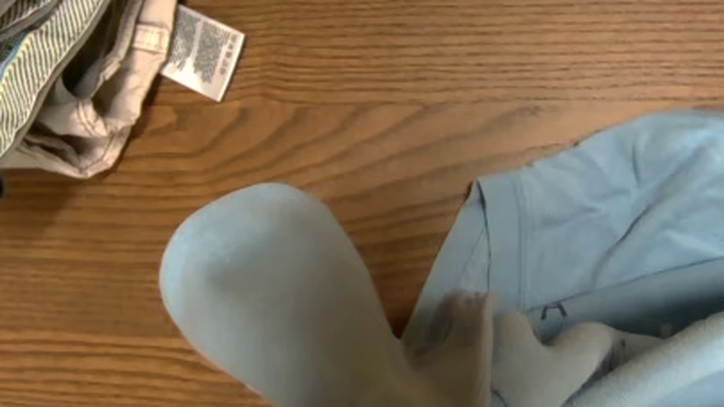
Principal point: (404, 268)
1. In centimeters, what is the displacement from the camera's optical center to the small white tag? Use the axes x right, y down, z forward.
(-10.1, -11.6, 29.6)
